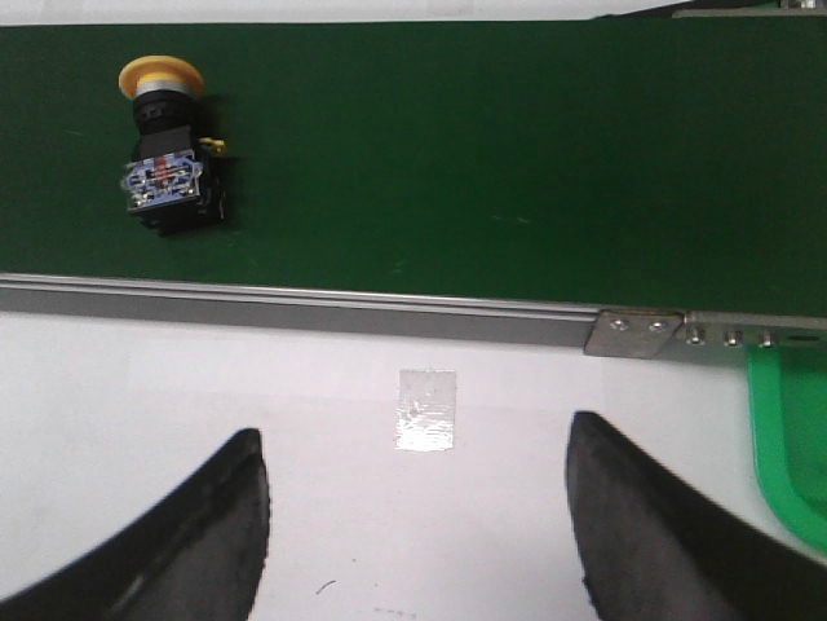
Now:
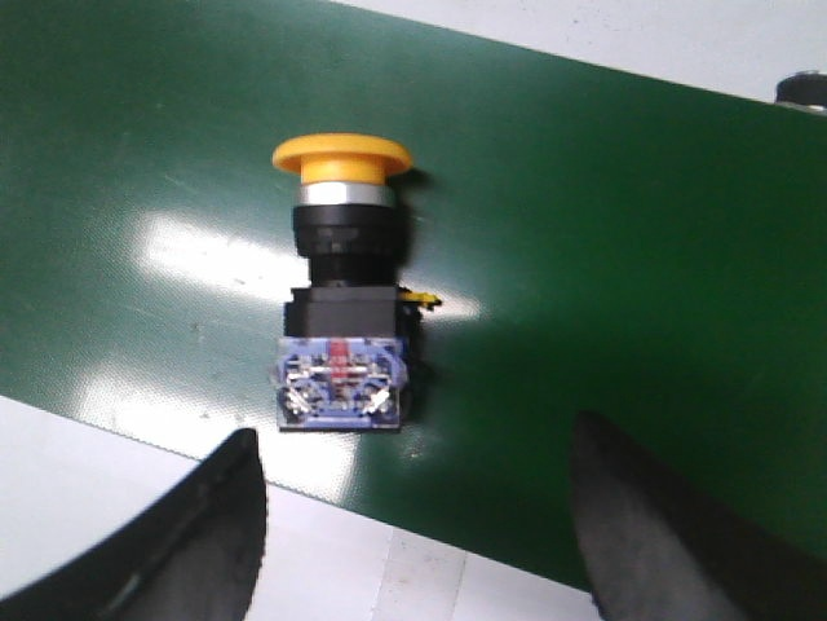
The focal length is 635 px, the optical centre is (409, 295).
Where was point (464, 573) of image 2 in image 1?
[459, 400]
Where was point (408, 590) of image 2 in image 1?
[421, 422]
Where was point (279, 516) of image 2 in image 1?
[315, 392]
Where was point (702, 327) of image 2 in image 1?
[558, 142]
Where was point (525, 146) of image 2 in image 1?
[430, 70]
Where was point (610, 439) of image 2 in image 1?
on the gripper
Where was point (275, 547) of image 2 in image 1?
[315, 415]
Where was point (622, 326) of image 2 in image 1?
[510, 152]
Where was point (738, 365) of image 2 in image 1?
[584, 157]
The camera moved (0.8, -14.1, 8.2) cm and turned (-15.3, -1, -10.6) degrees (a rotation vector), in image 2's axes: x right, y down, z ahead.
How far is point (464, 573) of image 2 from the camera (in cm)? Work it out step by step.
Same point in image 1: (459, 400)
Lens distortion: small
With the camera's turn undone = (459, 400) rotated by (15.3, 1, 10.6) degrees = (465, 239)
Shift in y = 239 - 573 = -334 px
Pixels from centre = 239 - 295 = -56 px
Depth = (focal length * move down - pixels from centre * move ahead) / shift = (635 * (-14.1) - (-56) * 8.2) / (-334) = (-8953.5 - (-459.2)) / (-334) = -8494.3 / (-334) = 25.4 cm
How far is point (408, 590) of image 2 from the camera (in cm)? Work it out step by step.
Same point in image 1: (421, 422)
Lens distortion: small
With the camera's turn undone = (421, 422) rotated by (15.3, 1, 10.6) degrees = (424, 253)
Shift in y = 253 - 590 = -337 px
Pixels from centre = 253 - 295 = -42 px
Depth = (focal length * move down - pixels from centre * move ahead) / shift = (635 * (-14.1) - (-42) * 8.2) / (-337) = (-8953.5 - (-344.4)) / (-337) = -8609.1 / (-337) = 25.5 cm
